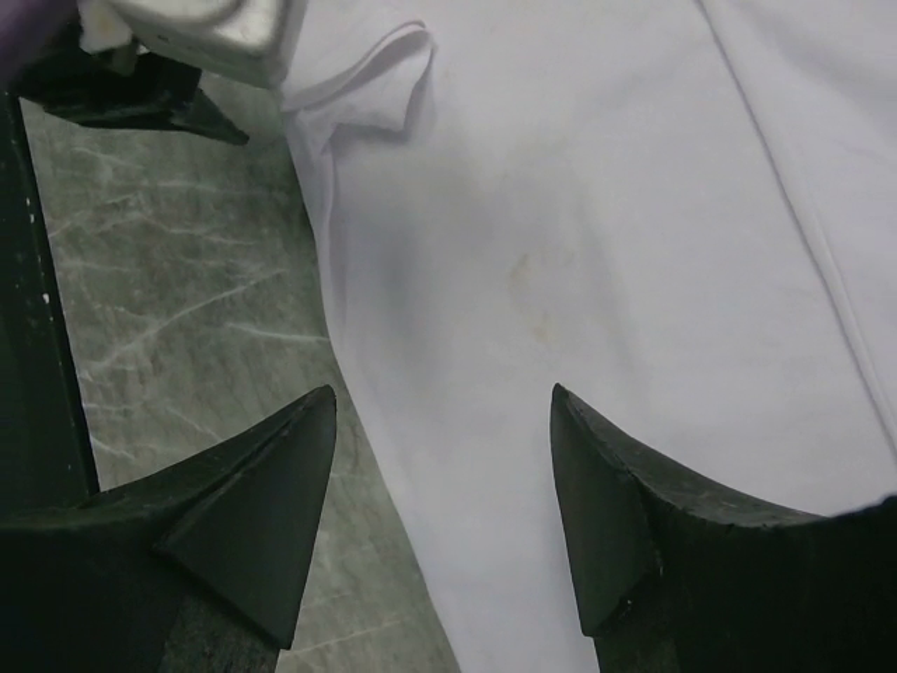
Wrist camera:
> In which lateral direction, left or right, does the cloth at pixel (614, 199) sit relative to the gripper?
right
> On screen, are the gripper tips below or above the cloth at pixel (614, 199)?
below
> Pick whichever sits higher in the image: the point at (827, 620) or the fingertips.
the fingertips
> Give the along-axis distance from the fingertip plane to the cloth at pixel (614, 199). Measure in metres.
0.16 metres
